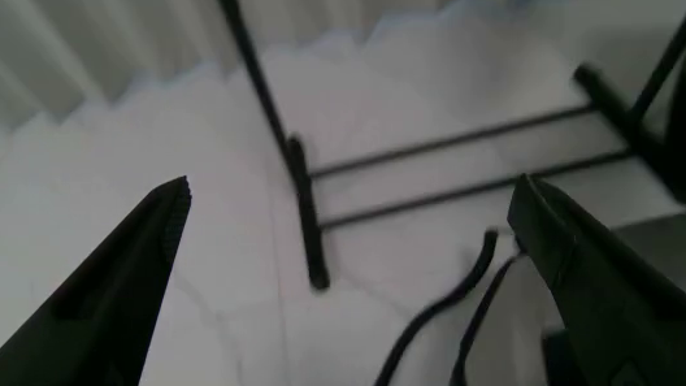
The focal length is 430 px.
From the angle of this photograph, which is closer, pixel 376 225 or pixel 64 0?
pixel 376 225

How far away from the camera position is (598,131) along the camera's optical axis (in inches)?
38.19

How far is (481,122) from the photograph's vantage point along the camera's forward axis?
102.9 cm

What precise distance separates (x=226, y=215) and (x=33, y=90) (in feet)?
2.379

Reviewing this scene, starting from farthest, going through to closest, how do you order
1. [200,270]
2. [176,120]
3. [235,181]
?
1. [176,120]
2. [235,181]
3. [200,270]

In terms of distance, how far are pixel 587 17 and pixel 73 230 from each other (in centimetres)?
145.7

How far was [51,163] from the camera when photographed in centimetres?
112.5

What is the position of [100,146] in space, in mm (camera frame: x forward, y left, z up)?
(1141, 682, 131)

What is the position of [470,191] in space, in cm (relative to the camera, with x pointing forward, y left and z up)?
(91.0, -26.6, 0.2)

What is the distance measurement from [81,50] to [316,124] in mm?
688

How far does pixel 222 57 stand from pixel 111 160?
1.396 ft

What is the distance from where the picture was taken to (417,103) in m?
1.088

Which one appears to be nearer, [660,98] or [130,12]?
[660,98]

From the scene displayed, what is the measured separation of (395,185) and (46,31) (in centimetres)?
97.9

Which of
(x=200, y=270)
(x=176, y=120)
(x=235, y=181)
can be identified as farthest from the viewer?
(x=176, y=120)

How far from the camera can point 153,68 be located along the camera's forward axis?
48.25 inches

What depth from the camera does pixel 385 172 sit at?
0.969 metres

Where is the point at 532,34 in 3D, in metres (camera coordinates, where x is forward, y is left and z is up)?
(1.192, -0.512, 0.432)

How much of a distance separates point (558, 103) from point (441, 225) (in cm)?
44.5

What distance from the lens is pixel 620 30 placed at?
3.812 ft

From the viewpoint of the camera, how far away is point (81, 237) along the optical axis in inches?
37.69

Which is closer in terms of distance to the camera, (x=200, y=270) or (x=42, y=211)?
(x=200, y=270)

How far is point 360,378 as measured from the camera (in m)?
0.721
